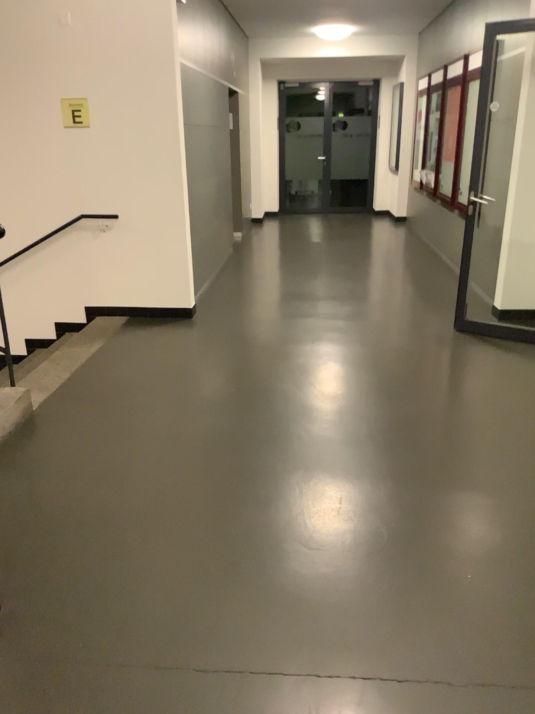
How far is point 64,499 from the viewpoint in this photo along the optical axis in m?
2.58

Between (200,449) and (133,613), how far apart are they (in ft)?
3.61

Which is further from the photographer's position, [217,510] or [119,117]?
[119,117]

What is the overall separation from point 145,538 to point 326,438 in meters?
1.13

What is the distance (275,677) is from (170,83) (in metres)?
4.23

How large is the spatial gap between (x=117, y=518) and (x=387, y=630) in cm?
117

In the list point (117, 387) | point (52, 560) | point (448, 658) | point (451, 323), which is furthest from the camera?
point (451, 323)

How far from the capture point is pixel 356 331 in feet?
15.4

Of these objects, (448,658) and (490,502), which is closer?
(448,658)

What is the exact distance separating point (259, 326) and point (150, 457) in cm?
212

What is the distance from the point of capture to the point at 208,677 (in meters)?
1.72

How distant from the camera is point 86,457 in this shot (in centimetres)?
291

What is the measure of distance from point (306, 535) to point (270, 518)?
0.60ft

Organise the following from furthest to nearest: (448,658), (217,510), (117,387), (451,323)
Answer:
1. (451,323)
2. (117,387)
3. (217,510)
4. (448,658)

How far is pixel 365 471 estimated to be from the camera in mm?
2766

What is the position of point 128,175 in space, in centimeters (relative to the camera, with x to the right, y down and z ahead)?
(-115, -144, 491)

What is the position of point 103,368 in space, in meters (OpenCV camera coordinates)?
(-1.12, 0.13, 4.03)

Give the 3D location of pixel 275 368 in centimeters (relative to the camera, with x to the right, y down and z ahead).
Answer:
(6, 13, 399)

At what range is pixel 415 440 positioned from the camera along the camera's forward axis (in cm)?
303

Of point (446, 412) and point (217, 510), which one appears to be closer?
point (217, 510)

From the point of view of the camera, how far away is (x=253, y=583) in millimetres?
2080

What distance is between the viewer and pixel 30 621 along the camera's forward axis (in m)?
1.92

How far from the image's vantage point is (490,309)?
15.1 feet
